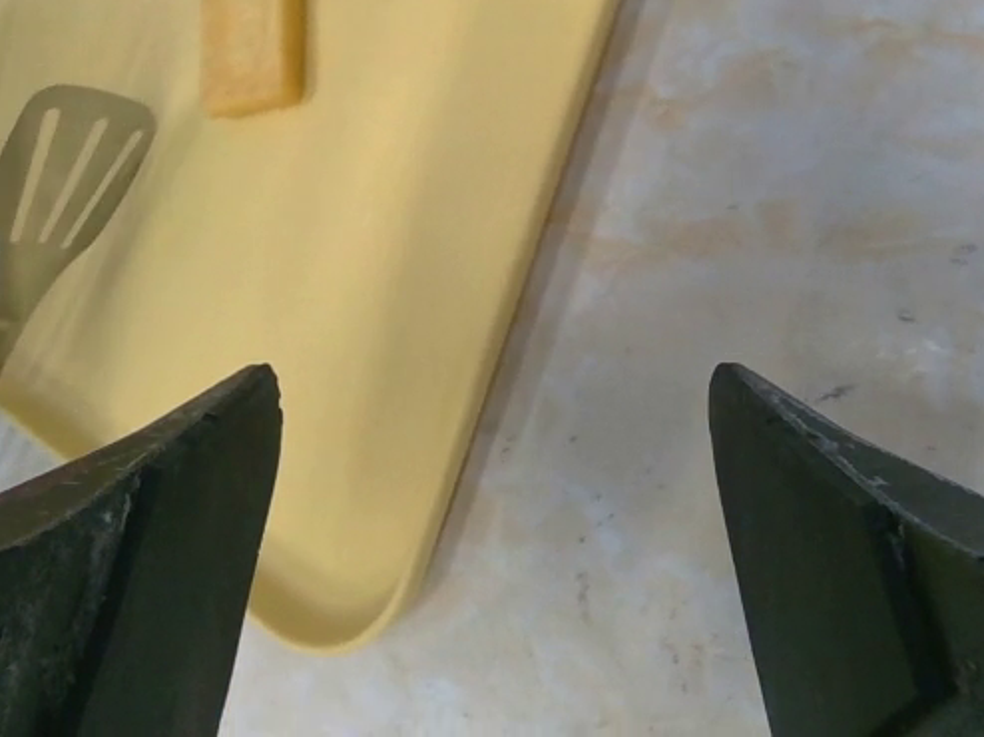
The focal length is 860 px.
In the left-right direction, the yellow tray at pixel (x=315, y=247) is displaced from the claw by five centimetres to the left.
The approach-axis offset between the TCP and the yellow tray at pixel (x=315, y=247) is eight centimetres.
